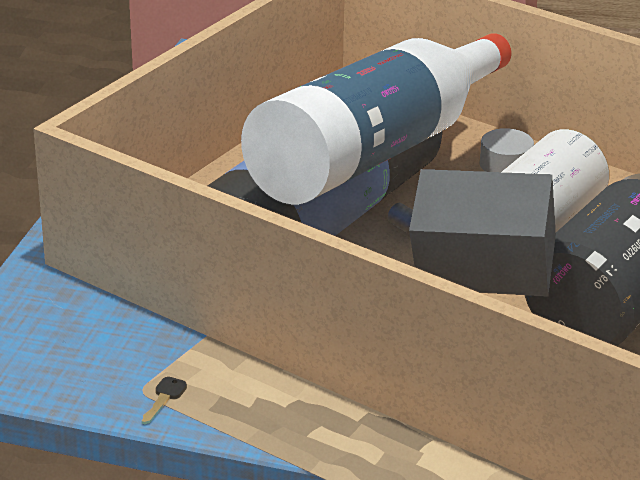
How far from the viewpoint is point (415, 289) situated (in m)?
1.16

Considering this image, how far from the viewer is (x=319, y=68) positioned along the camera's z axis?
5.251ft

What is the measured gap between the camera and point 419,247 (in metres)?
1.21

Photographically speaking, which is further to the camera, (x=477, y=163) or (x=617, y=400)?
(x=477, y=163)

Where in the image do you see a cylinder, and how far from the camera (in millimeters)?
[503,148], 1484 millimeters

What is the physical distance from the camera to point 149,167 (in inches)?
49.92

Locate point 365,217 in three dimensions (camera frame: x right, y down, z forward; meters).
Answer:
(0.037, -0.018, 1.435)

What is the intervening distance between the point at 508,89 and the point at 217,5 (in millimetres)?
1227

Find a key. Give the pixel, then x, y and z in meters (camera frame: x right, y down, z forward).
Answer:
[165, 393], at (-0.107, 0.107, 1.239)

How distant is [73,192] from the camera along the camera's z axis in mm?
1319

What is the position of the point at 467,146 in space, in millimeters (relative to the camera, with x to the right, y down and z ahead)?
(127, -80, 1532)

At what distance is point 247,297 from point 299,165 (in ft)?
0.33

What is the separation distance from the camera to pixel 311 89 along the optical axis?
125.8cm

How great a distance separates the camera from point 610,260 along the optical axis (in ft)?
4.05

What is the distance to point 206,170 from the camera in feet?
4.90

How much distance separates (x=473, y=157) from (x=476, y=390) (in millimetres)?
390

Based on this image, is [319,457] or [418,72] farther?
[418,72]

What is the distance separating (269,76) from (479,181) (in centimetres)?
36.7

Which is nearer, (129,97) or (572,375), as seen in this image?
(572,375)
